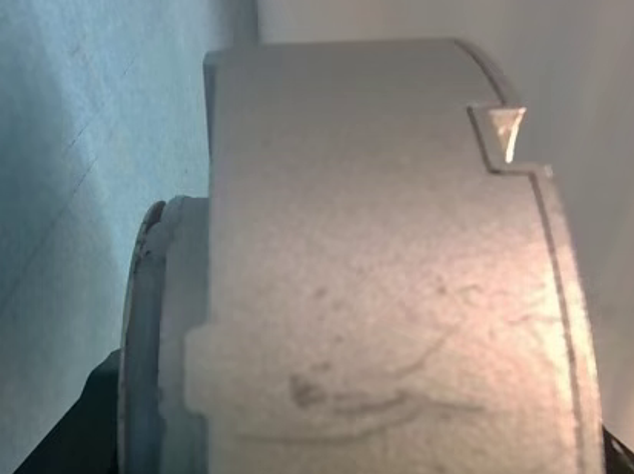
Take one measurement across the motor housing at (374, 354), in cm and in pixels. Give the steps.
Physical size ≈ 4.9 cm
Edges: (122, 363), (591, 348)
Apparent size = sqrt((591 - 122)^2 + (363 - 348)^2) = 469 px
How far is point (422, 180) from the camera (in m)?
0.063
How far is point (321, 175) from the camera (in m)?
0.063
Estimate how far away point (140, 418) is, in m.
0.066
